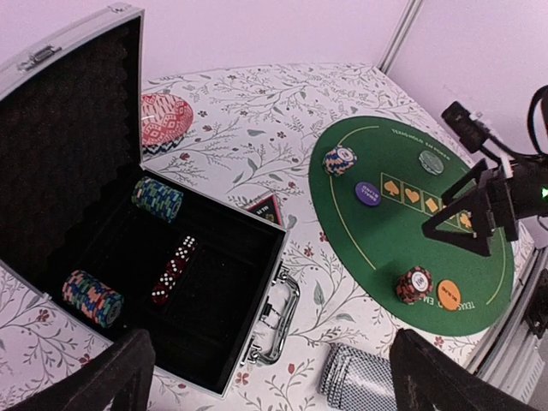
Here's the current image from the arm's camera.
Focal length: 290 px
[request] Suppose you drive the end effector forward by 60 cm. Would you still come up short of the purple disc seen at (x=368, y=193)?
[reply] no
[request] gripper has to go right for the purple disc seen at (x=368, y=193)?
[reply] yes
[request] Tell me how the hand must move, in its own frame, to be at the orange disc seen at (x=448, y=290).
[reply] It's 0.269 m right, 0.198 m down and 0.220 m forward.
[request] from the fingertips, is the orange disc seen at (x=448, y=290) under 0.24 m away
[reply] no
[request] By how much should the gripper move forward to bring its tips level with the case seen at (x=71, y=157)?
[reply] 0.145 m ahead.
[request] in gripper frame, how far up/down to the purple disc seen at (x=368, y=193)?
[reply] It's 0.095 m down.
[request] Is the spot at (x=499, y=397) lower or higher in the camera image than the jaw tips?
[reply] The spot at (x=499, y=397) is lower in the camera image.
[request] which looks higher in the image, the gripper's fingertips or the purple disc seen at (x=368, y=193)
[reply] In the image, the purple disc seen at (x=368, y=193) appears higher than the gripper's fingertips.
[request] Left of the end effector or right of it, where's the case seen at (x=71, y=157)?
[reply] Should be left.
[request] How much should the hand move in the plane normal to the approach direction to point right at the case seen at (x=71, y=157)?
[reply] To center the case seen at (x=71, y=157) on the tool axis, the gripper moves 0.175 m left and 0.030 m up.
